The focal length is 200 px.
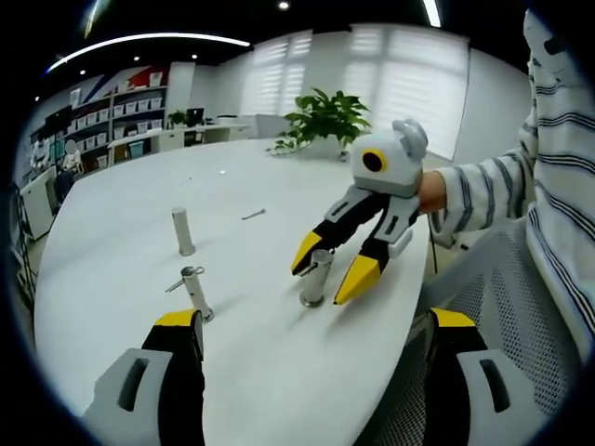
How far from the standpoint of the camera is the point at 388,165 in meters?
0.176

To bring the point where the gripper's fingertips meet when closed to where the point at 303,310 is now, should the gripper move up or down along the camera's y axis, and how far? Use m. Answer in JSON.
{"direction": "down", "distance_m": 0.029}

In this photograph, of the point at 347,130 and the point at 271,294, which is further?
the point at 347,130

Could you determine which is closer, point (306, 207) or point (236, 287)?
point (236, 287)

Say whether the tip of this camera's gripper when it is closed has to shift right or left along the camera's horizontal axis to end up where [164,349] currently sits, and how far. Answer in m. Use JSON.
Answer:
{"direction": "left", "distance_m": 0.066}

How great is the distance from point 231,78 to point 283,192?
4.871 meters

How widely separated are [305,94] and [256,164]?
2.674 metres

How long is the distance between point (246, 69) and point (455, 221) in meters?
4.687

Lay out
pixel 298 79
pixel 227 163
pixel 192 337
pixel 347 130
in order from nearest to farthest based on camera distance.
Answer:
pixel 192 337, pixel 227 163, pixel 347 130, pixel 298 79

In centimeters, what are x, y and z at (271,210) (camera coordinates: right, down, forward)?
(-7.7, -3.4, 37.6)

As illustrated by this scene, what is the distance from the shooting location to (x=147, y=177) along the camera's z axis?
0.442m

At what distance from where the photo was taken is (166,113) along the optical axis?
3.252m

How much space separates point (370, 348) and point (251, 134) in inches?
144.97

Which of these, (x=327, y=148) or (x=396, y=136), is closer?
(x=396, y=136)

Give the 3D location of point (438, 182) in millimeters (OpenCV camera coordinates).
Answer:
(160, -57, 205)

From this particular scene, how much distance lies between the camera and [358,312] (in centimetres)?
20.2

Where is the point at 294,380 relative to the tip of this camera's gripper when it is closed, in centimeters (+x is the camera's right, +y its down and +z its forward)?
(-1.7, 6.9, 1.3)

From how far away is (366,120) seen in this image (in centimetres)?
221.0

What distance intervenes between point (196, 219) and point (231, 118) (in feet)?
12.346

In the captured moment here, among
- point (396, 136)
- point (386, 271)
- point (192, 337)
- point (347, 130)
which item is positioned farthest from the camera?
point (347, 130)

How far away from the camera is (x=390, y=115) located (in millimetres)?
2006

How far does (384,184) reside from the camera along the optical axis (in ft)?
0.642

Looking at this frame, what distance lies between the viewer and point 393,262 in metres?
0.292

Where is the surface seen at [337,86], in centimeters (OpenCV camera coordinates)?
(38.4, -198.3, 223.5)

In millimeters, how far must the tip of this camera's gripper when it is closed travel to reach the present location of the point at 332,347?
74

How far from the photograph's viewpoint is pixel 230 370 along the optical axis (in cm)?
12.4

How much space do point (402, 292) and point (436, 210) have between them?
0.119 meters
